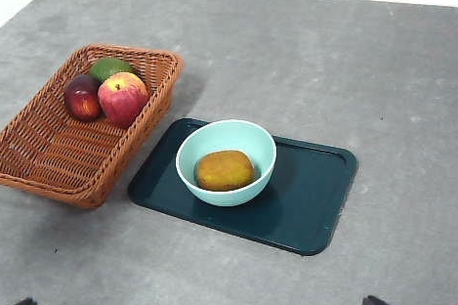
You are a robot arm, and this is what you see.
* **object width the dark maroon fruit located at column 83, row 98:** 5.0 cm
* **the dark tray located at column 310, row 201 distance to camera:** 52.8 cm
